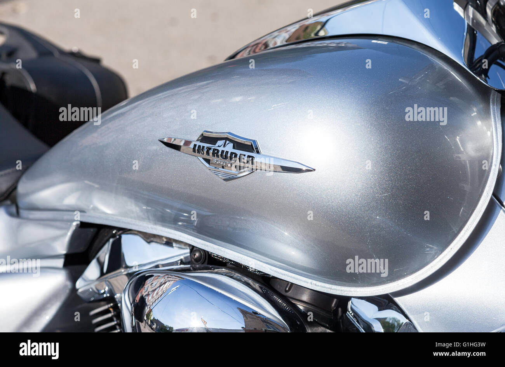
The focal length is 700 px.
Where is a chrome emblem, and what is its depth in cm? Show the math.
Position in the image: (232, 154)
Opposite edges: (158, 139), (314, 170)
Size in the image = sqrt((314 - 158)**2 + (170 - 139)**2) = 159 px
Real size ~ 19.5 cm
Depth = focal length * real size / size in the image = 700 * 19.5 / 159 = 85.8 cm
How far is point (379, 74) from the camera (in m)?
0.84
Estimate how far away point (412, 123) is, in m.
0.82
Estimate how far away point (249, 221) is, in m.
0.86
